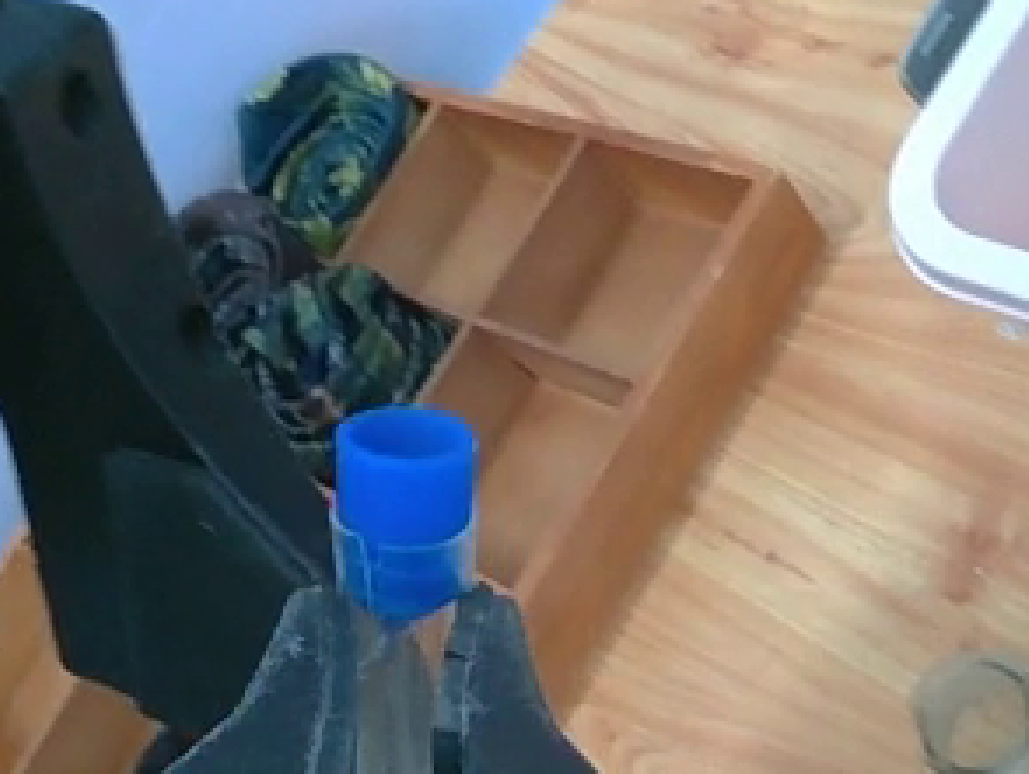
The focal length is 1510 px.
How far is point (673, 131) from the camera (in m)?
0.619
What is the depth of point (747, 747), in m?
0.481
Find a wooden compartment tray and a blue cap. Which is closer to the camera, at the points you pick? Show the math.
Wooden compartment tray: at (610, 257), depth ≈ 59.9 cm
Blue cap: at (404, 443), depth ≈ 13.5 cm
Depths: 13.5 < 59.9
Closer: blue cap
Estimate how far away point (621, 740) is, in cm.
50.6
